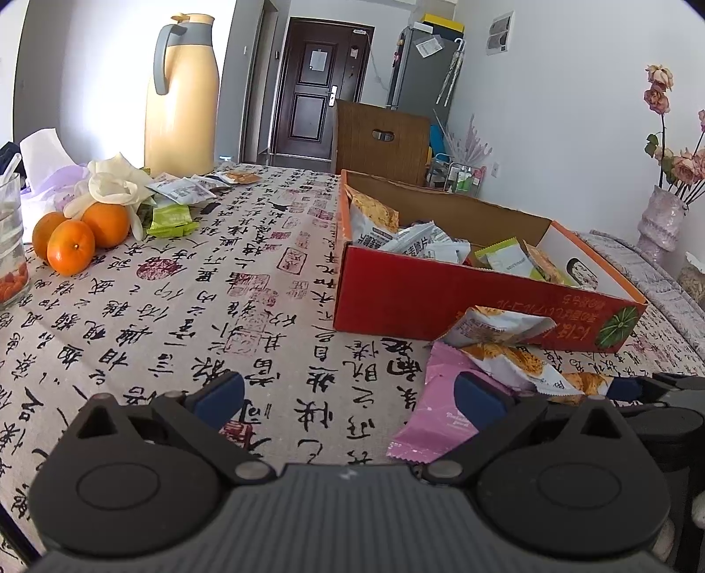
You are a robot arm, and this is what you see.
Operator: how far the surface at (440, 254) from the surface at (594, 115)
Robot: 137 centimetres
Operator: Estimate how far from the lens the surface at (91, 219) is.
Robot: 25 centimetres
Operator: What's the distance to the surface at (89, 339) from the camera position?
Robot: 18 centimetres
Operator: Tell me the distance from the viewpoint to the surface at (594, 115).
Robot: 94 centimetres
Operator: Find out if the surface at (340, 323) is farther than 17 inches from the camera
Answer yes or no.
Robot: No
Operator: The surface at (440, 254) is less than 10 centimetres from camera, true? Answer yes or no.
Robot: No
